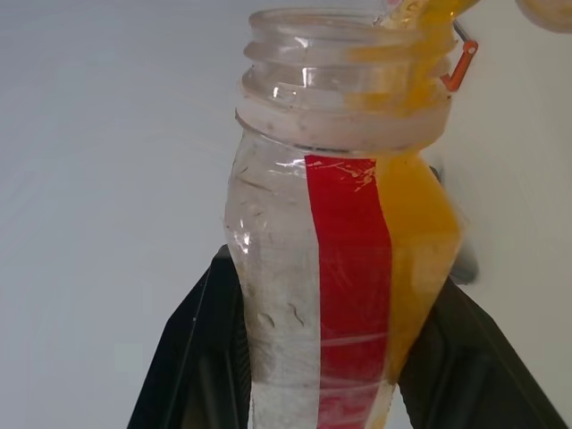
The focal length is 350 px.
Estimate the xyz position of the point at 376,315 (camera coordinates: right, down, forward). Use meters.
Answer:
(0.017, 0.019, 0.065)

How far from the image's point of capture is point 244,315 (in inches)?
2.84

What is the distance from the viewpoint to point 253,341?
0.073 m

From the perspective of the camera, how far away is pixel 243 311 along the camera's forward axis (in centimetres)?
7.2

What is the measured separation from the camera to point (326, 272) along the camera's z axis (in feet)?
0.207

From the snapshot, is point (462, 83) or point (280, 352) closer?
point (280, 352)

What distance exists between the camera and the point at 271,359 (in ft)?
0.241

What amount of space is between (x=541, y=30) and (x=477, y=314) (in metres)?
0.358

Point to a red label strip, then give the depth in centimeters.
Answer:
(349, 295), 6.4 centimeters

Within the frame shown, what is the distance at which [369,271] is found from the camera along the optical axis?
6.2 cm

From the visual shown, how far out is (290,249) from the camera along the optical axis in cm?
6.4

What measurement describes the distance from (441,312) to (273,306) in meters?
0.031

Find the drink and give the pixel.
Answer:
(420, 240)

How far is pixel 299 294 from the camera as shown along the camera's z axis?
6.6 cm

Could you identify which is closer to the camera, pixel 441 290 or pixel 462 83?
pixel 441 290

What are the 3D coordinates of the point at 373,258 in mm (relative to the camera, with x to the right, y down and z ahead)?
(15, 8, 61)

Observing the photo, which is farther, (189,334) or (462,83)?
(462,83)

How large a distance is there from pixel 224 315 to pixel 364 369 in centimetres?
3.0
